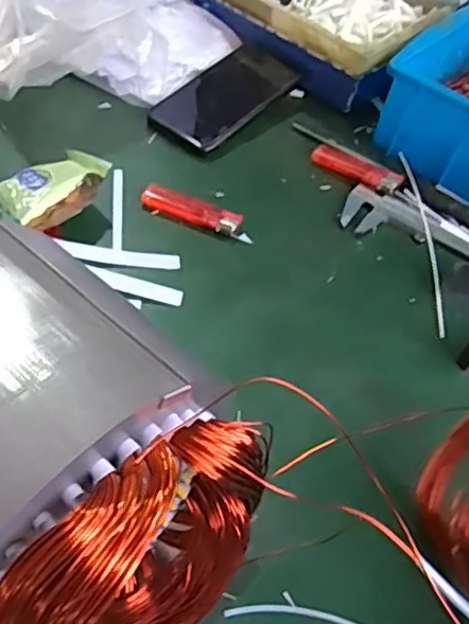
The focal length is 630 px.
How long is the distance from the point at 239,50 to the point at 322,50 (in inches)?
3.67

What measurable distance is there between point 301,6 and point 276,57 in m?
0.065

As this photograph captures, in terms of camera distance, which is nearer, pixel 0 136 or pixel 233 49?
pixel 0 136

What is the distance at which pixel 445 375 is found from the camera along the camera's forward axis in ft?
1.550

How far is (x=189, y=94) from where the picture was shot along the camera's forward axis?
0.643m

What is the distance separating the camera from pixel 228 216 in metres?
0.525

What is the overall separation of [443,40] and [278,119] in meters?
0.164

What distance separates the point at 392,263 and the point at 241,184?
5.86 inches

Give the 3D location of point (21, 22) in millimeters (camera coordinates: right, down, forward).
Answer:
(-185, -249, 549)

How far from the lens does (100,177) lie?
0.496 metres

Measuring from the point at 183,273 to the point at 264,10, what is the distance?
34.0 cm

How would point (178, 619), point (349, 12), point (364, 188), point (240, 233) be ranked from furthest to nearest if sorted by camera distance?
1. point (349, 12)
2. point (364, 188)
3. point (240, 233)
4. point (178, 619)

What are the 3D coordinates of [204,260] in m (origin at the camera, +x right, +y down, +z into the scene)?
(-0.025, -0.041, 0.510)

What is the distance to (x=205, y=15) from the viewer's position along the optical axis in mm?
711

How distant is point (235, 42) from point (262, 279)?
331mm

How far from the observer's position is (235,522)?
0.260 m

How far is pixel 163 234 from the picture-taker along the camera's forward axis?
1.714ft

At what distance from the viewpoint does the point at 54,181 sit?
48.4 cm

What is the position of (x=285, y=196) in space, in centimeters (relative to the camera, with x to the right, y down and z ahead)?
(4.4, -10.2, 57.9)

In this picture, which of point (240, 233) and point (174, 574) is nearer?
point (174, 574)

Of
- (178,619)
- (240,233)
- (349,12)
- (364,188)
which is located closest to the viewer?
(178,619)

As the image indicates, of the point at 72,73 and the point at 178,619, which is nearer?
the point at 178,619

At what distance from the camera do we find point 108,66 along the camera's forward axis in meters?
0.642
